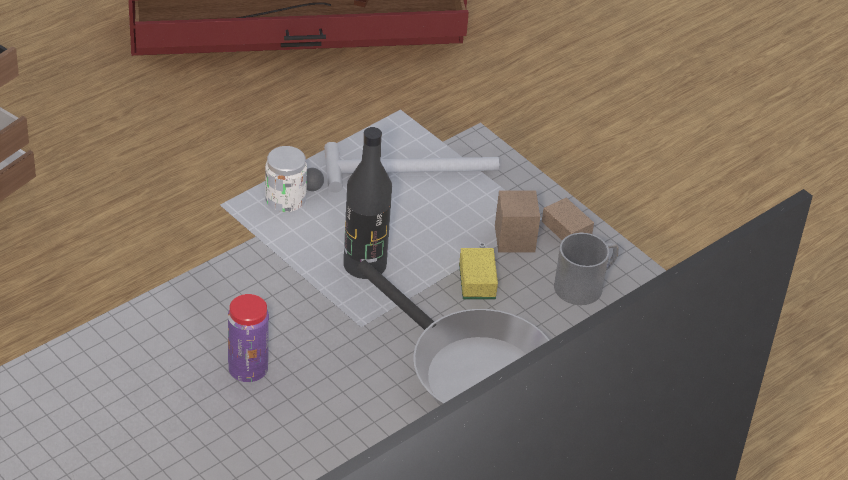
In this image, the depth of the sponge at (x=478, y=274) is roughly 10.9 feet.
In this image, the depth of the hammer at (x=402, y=165) is roughly 11.7 feet.
In this image, the depth of the bottle at (x=368, y=209) is roughly 10.7 feet.
In this image, the depth of the ball at (x=314, y=179) is roughly 11.4 feet.
In this image, the depth of the surface at (x=363, y=270) is roughly 10.8 feet.
